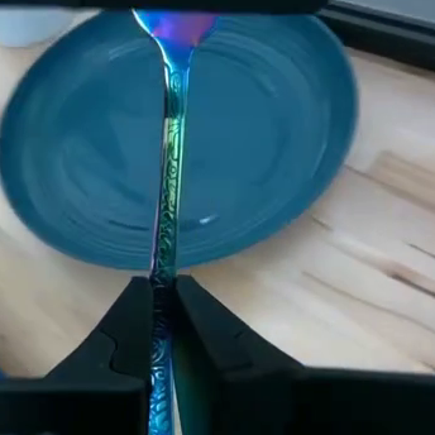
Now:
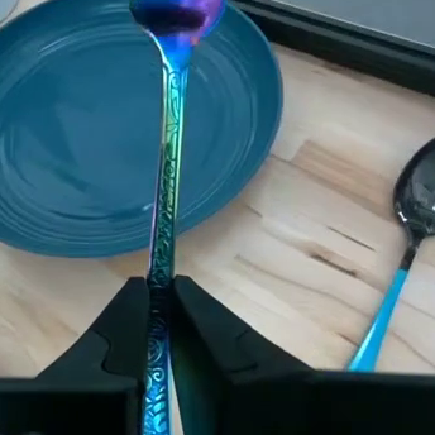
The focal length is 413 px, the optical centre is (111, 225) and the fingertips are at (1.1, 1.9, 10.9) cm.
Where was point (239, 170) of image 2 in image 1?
[310, 182]
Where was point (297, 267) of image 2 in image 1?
[375, 287]
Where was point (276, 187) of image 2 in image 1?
[348, 200]
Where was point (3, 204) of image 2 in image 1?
[59, 212]
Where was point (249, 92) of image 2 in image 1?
[321, 102]
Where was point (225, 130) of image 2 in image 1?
[293, 141]
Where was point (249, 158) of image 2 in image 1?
[321, 171]
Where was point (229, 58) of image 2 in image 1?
[299, 66]
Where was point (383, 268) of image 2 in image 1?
out of view
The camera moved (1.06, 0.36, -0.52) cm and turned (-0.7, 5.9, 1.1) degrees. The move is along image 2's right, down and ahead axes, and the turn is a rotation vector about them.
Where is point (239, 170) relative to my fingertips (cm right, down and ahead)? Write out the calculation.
Same point in image 1: (310, 182)
Lens distortion: small
With the camera's turn undone = (310, 182) rotated by (0.7, -5.9, -1.1) degrees = (259, 176)
Parallax in x = 259 - 239 = 20 px
Pixels from centre = 259 - 111 = 148 px
Depth = (focal length · move right - pixels from centre · move ahead) / parallax = (413 · 1.06 - 148 · (-0.52)) / 20 = (437.78 - (-76.96)) / 20 = 514.74 / 20 = 25.7 cm
Right of the camera = (x - centre x) · depth / focal length = (239 - 111) · 25.7 / 413 = 8.0 cm
Down from the camera = (y - centre y) · depth / focal length = (170 - 225) · 25.7 / 413 = -3.4 cm
From the fingertips = (right, down, depth) - fingertips = (8.0, -3.4, 25.7) - (1.1, 1.9, 10.9) = (6.9, -5.3, 14.8) cm
Between the fingers? no
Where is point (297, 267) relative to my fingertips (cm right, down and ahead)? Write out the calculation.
Same point in image 1: (375, 287)
Lens distortion: small
With the camera's turn undone = (375, 287) rotated by (0.7, -5.9, -1.1) degrees = (319, 274)
Parallax in x = 319 - 297 = 22 px
Pixels from centre = 319 - 111 = 208 px
Depth = (focal length · move right - pixels from centre · move ahead) / parallax = (413 · 1.06 - 208 · (-0.52)) / 22 = (437.78 - (-108.16)) / 22 = 545.94 / 22 = 24.8 cm
Right of the camera = (x - centre x) · depth / focal length = (297 - 111) · 24.8 / 413 = 11.2 cm
Down from the camera = (y - centre y) · depth / focal length = (267 - 225) · 24.8 / 413 = 2.5 cm
From the fingertips = (right, down, depth) - fingertips = (11.2, 2.5, 24.8) - (1.1, 1.9, 10.9) = (10.1, 0.6, 13.9) cm
Between the fingers? no
